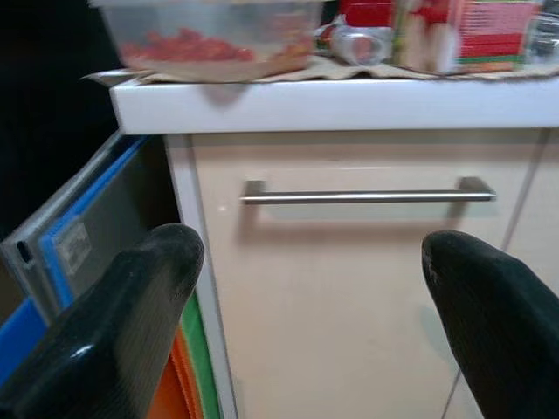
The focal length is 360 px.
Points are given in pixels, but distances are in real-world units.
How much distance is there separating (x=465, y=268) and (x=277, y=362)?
0.410 meters

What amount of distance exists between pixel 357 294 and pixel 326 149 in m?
0.172

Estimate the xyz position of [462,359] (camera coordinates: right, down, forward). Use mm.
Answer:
(41, 34, 81)

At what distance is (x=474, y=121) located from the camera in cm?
26.9

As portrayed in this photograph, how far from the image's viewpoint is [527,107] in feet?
0.870

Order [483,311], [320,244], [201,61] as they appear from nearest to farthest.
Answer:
[483,311], [201,61], [320,244]

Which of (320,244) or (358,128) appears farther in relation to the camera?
(320,244)

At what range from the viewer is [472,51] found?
247 mm

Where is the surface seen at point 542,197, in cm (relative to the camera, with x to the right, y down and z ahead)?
(23.8, -1.4, 32.2)

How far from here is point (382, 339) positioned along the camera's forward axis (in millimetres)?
421

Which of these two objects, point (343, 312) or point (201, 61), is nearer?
point (201, 61)

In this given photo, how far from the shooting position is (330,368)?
0.452 metres

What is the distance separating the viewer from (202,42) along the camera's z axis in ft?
0.800

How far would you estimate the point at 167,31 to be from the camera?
0.834ft

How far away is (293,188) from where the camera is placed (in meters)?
0.317

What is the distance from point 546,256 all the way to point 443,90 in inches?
8.74

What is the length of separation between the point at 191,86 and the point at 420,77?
6.62 inches

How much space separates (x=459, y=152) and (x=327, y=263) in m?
0.159

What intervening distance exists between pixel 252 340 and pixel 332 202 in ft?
0.728

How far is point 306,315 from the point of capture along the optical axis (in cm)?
40.2

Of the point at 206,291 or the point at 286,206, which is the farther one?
the point at 206,291

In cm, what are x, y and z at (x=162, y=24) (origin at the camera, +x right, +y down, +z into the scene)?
(-8.6, -13.5, 25.2)

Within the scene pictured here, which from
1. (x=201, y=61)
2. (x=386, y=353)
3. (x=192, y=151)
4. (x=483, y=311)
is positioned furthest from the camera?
(x=386, y=353)
